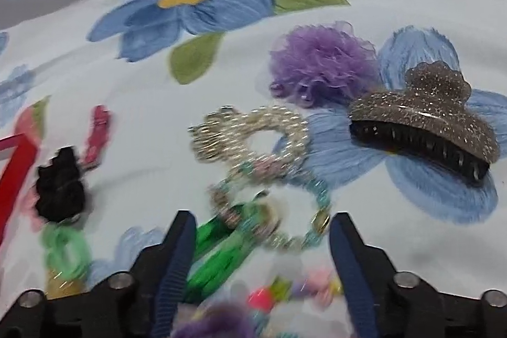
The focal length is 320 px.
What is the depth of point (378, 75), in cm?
21.8
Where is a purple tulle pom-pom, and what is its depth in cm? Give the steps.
Pixel: (322, 62)
Edges: (269, 70), (377, 61)
Apparent span = √((377 − 269)² + (70 − 61)²) = 108 px
Actual span ≈ 8.0 cm
Distance = focal length × actual span / apparent span = 320 × 8.0 / 108 = 23.7 cm
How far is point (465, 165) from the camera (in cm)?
15.4
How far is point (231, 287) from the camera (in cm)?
16.2
